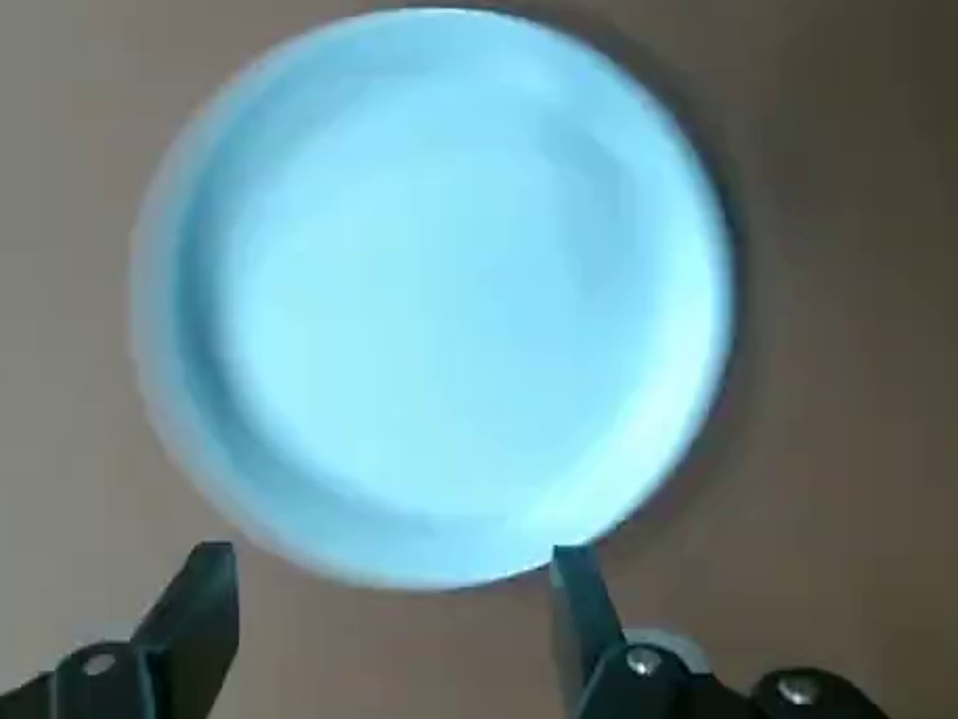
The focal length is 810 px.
My fingers reach the blue plate @ x=437, y=296 once I move 0.6cm right, 3.8cm up and 12.3cm forward.
